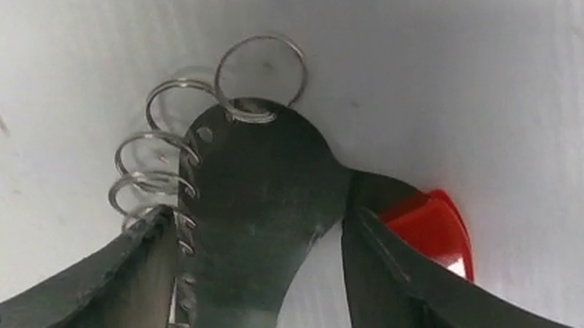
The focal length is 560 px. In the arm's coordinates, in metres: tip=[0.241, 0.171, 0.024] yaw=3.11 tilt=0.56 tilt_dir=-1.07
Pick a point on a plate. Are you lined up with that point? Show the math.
Plate: pixel (256, 178)
Going straight down, the gripper lands at: (265, 210)
Gap right in the picture ~ -0.003 m
Gap up in the picture ~ 0.009 m
Picture right, in the arm's axes = (cos(yaw), sin(yaw)) = (cos(3.11), sin(3.11)) = (-1.000, 0.032)
Picture up, in the arm's axes = (-sin(yaw), cos(yaw)) = (-0.032, -1.000)
Move = gap right * picture right + gap up * picture up = -0.003 * (-1.000, 0.032) + 0.009 * (-0.032, -1.000) = (0.003, -0.009) m
Target = tip + move = (0.241, 0.171) + (0.003, -0.009) = (0.244, 0.162) m
Distance to move = sqrt(0.003**2 + (-0.009)**2) = 0.009 m
Lined up (within 0.02 m)? 0.009 < 0.02, so yes
